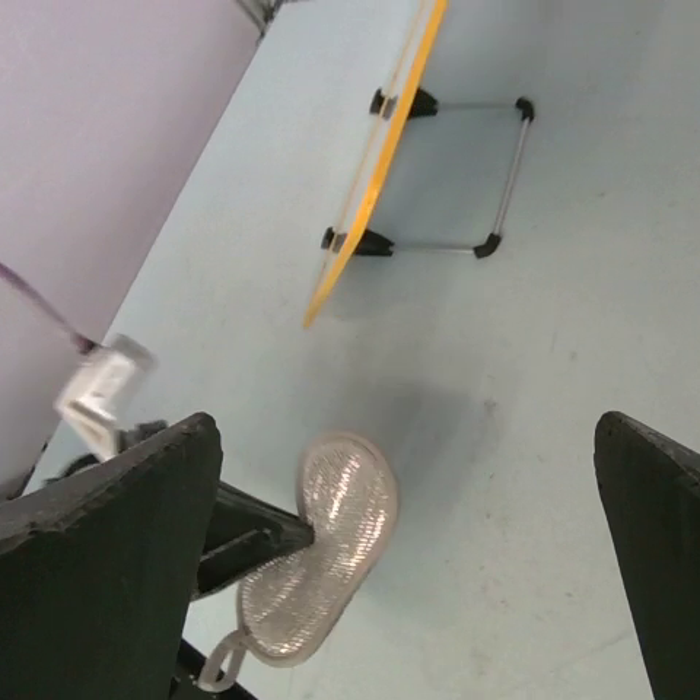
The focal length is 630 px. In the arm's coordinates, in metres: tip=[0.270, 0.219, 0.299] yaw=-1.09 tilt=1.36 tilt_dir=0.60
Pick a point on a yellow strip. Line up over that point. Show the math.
Yellow strip: at (426, 47)
Spot straight below the gripper: (644, 562)
Gap right in the picture ≈ -0.028 m
Gap up in the picture ≈ 0.228 m
Picture right, in the arm's axes = (cos(yaw), sin(yaw)) = (cos(-1.09), sin(-1.09)) = (0.462, -0.887)
Picture up, in the arm's axes = (-sin(yaw), cos(yaw)) = (0.887, 0.462)
Move = gap right × picture right + gap up × picture up = -0.028 × (0.462, -0.887) + 0.228 × (0.887, 0.462) = (0.189, 0.130) m
Goal = tip + move = (0.270, 0.219) + (0.189, 0.130) = (0.459, 0.349) m
Distance to move = √(0.189² + 0.130²) = 0.229 m
Already lined up (within 0.02 m)? 0.229 ≥ 0.02, so no
